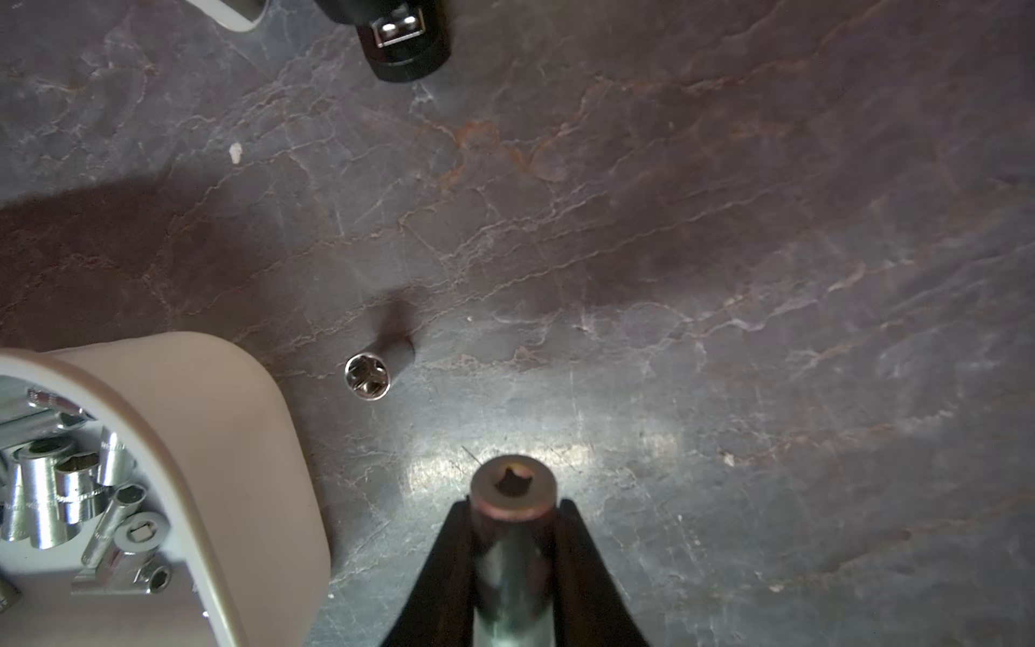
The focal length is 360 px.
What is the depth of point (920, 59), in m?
0.119
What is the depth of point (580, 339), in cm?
14.9
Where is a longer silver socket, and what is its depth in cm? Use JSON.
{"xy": [131, 495], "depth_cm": 17.6}
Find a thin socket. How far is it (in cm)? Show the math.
Position in the image: (375, 367)
Edge pixels: (349, 388), (413, 348)
Size in the image = √((413 - 349)² + (388 - 348)²) = 75 px
True size ≈ 2.8 cm
Distance = focal length × true size / size in the image = 360 × 2.8 / 75 = 13.4 cm
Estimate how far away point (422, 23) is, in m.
0.120
